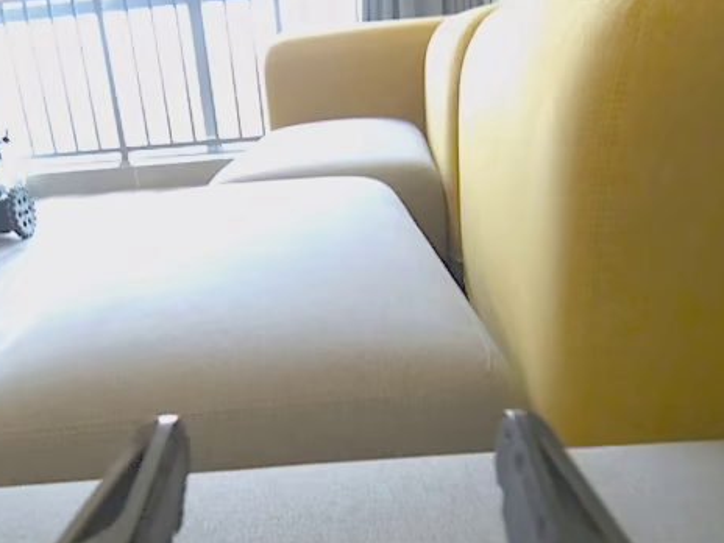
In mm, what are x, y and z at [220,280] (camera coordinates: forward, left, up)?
(956, 174, -12)

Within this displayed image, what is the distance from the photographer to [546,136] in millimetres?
659

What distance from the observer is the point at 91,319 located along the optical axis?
0.860 meters

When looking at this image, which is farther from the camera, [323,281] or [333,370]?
[323,281]

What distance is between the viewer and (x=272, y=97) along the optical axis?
8.749ft

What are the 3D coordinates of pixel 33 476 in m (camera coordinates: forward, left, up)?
(0.652, 0.284, -0.178)

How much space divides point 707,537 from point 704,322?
0.759 ft

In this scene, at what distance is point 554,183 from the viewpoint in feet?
2.068

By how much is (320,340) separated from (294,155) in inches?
51.05

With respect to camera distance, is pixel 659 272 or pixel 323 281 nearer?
pixel 659 272

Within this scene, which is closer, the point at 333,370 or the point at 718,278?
the point at 718,278

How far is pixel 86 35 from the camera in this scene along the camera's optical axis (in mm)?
3422

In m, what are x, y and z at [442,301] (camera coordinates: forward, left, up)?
(0.827, -0.085, -0.033)

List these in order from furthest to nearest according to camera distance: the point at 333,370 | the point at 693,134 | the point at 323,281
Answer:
the point at 323,281, the point at 333,370, the point at 693,134

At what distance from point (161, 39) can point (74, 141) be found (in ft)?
2.050

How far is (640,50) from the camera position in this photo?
553mm

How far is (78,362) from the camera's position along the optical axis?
2.419 ft

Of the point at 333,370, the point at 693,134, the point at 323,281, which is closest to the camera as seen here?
the point at 693,134

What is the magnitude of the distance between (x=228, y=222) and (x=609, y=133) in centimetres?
77.5

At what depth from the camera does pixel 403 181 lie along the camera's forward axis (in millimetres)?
1709

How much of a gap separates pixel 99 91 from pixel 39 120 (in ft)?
1.061

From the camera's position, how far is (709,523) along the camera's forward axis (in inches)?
15.73

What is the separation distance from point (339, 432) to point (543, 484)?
1.957ft
